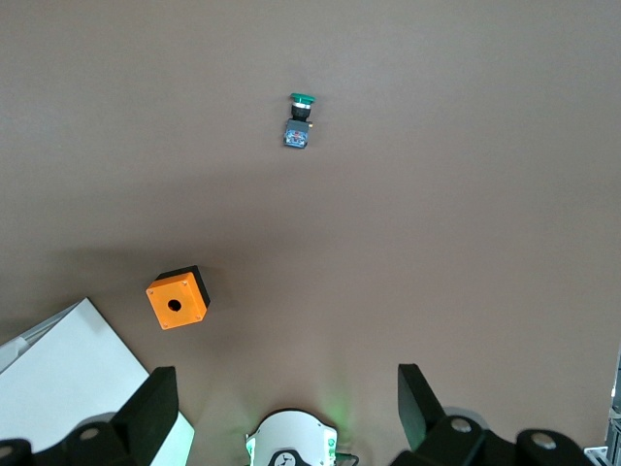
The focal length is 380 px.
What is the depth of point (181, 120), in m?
0.591
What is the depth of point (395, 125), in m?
0.603
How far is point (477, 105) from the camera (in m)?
0.597
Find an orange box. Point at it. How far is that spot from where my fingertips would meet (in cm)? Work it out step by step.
Where the fingertips would meet: pixel (287, 371), depth ≈ 16.4 cm
Orange box: pixel (178, 295), depth ≈ 61.4 cm
Ahead = object depth - fingertip depth = 61.4 - 16.4 = 45.0 cm
Right of the fingertips ≈ -21.0 cm
Down from the fingertips ≈ 4.0 cm
Straight-line distance = √(ahead² + right² + down²) = √(45.0² + (-21.0)² + 4.0²) = 49.8 cm
